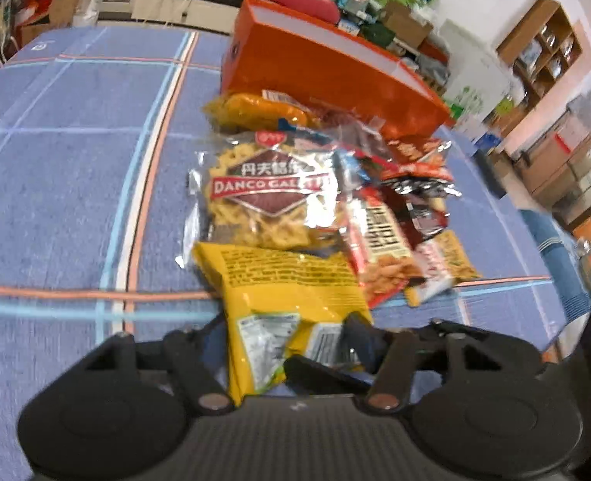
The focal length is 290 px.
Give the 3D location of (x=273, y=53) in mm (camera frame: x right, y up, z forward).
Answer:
(-23, 183, 240)

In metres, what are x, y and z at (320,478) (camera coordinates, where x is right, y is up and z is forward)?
(0.004, -0.044, 0.040)

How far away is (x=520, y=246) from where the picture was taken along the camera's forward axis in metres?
0.497

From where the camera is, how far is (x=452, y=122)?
66.10 inches

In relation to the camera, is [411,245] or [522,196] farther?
[522,196]

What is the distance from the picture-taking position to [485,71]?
57.78 inches

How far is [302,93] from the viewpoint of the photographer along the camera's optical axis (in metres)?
0.287

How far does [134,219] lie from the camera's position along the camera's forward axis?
0.178 meters

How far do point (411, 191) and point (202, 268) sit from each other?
0.232 m

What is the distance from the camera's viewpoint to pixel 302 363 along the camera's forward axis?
13.3cm

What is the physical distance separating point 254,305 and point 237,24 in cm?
35.5

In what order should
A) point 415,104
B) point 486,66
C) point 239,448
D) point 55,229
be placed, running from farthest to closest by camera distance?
point 486,66 → point 415,104 → point 55,229 → point 239,448

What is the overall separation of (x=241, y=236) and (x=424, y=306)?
18.5cm

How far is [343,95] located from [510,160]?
4502 mm

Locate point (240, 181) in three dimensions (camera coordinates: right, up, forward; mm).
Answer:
(-37, 39, 187)

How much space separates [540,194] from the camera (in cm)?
311.3

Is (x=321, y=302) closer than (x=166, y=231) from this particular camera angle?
Yes

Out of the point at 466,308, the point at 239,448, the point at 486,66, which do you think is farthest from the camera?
the point at 486,66

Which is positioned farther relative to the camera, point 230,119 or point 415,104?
point 415,104

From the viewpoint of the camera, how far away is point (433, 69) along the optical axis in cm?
148.2

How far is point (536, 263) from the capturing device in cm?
51.0

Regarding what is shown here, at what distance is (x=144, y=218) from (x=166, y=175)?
46mm

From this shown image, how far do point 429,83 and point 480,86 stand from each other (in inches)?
19.55
